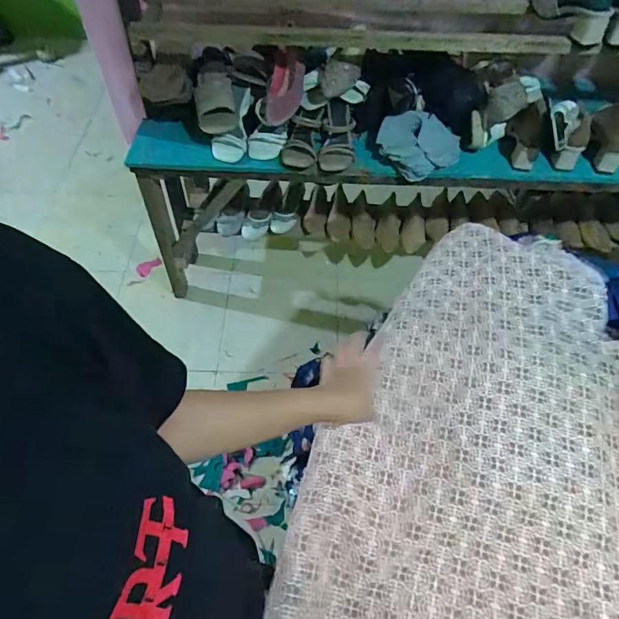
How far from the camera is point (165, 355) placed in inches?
14.09

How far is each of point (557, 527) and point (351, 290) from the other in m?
1.17

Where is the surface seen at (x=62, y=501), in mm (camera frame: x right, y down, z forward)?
(-204, 158, 361)

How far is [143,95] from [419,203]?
968 millimetres

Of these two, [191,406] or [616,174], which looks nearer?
[191,406]

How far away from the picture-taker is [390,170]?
1.09m

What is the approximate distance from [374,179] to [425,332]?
0.56m

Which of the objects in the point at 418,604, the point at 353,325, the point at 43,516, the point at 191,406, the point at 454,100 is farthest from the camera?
the point at 353,325

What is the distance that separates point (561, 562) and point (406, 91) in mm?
1046

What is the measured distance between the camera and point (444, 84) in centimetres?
106.1

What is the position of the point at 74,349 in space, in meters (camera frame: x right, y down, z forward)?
(-0.189, 0.032, 0.352)

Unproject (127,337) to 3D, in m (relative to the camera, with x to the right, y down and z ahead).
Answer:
(-0.146, 0.022, 0.352)

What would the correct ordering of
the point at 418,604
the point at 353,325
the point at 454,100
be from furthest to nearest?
the point at 353,325, the point at 454,100, the point at 418,604

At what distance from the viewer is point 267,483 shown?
4.119 feet

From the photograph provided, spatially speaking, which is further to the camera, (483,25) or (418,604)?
(483,25)

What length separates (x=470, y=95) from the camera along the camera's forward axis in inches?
42.38

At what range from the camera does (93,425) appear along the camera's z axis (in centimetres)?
37.0

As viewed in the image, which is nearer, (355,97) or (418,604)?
(418,604)

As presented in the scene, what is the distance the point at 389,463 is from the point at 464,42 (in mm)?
866

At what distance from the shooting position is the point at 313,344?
151.3 centimetres

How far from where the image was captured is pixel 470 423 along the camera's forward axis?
1.901ft

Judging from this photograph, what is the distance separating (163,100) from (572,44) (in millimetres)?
917

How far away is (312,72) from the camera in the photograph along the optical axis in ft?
3.48
